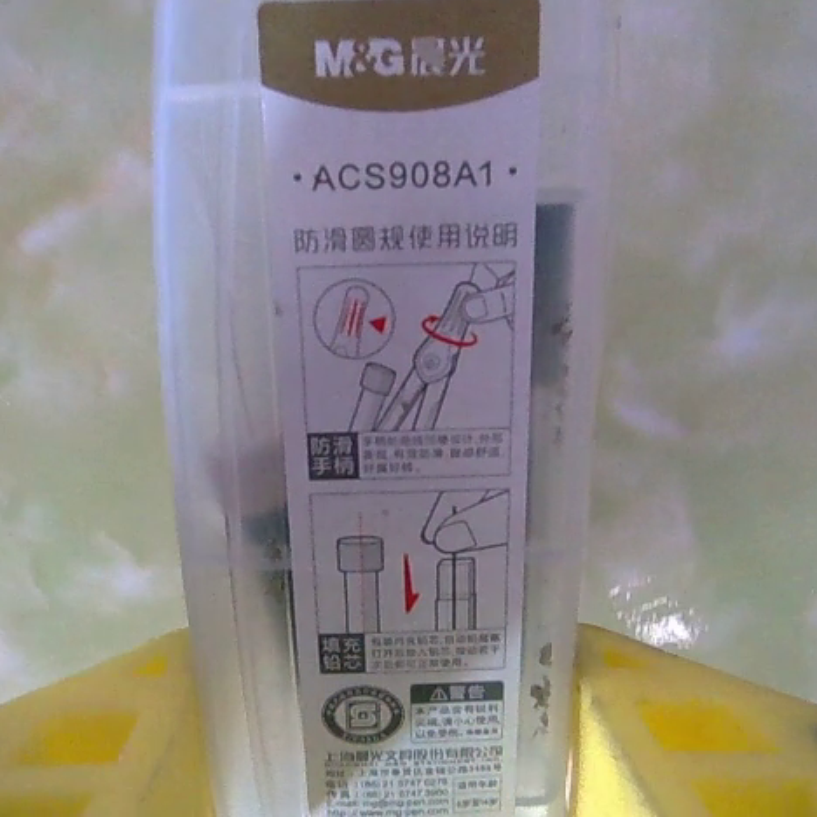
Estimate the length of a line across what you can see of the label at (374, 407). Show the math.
Actual span ≈ 2.5 cm
Edge pixels: (281, 409), (527, 404)
Apparent span = √((527 - 281)² + (409 - 404)²) = 246 px
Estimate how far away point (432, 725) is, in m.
0.07
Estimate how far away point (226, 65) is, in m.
0.07
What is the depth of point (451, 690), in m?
0.07
